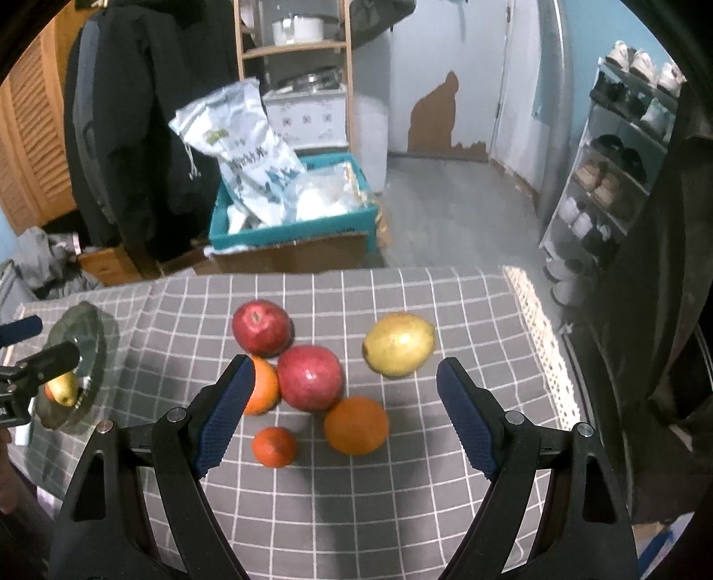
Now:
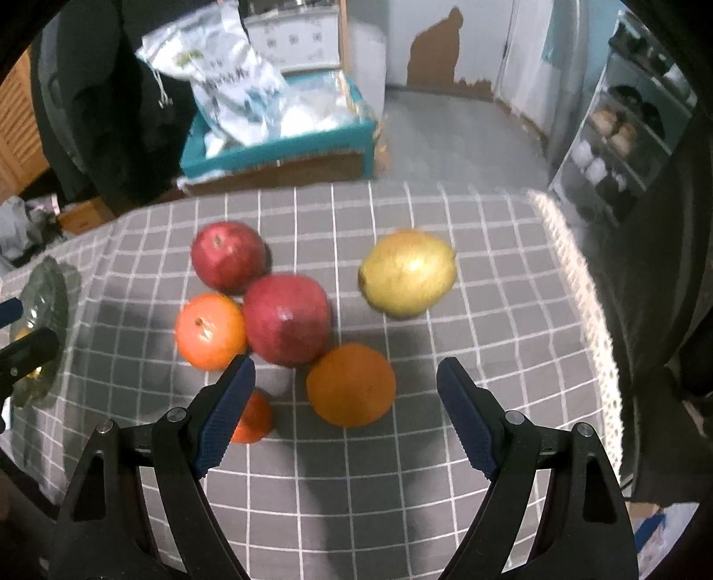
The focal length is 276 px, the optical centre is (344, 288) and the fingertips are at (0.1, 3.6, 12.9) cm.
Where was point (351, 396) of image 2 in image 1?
[357, 430]
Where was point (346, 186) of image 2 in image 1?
[352, 272]
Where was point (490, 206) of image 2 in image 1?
[469, 285]
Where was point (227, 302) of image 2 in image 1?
[263, 363]
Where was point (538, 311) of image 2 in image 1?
[506, 367]
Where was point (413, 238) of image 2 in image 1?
[403, 319]
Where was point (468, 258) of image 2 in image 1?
[448, 330]
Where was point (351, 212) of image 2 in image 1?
[357, 294]
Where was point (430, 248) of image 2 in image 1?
[414, 327]
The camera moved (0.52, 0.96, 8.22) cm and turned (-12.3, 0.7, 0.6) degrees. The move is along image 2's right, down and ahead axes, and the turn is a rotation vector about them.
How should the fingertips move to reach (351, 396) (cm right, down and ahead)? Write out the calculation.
Same point in image 1: (357, 430)
Lens distortion: too large to triangulate
Depth by eye: about 17.0 cm
Right of the camera: about 0.4 cm
Down from the camera: about 7.0 cm
From the fingertips = (right, down, depth) - fingertips = (0.4, 7.0, 17.0) - (0.1, 3.6, 12.9) = (0.3, 3.4, 4.1) cm
Between the fingers? no
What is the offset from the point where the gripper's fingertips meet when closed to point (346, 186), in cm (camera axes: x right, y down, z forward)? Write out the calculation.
Same point in image 1: (352, 272)
Lens distortion: too large to triangulate
Depth by eye: about 28.6 cm
Right of the camera: about 0.1 cm
Down from the camera: about -11.1 cm
From the fingertips = (right, down, depth) - fingertips = (0.1, -11.1, 28.6) - (0.1, 3.6, 12.9) = (0.0, -14.7, 15.7) cm
Between the fingers? no
